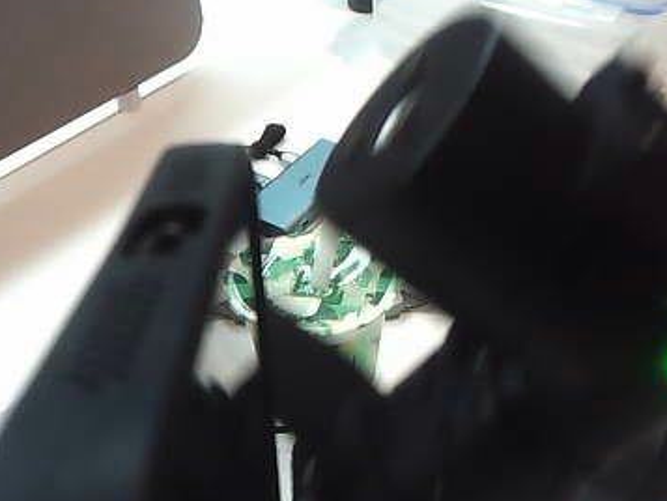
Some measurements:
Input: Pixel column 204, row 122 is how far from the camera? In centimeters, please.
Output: Maybe 81.7 cm.
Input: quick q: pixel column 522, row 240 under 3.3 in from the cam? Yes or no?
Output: no
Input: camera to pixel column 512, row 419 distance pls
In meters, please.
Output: 0.225 m.
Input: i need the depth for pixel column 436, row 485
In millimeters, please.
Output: I'd say 235 mm.
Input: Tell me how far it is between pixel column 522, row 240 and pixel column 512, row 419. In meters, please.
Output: roughly 0.061 m
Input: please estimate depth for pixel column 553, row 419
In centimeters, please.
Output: Around 22.0 cm.
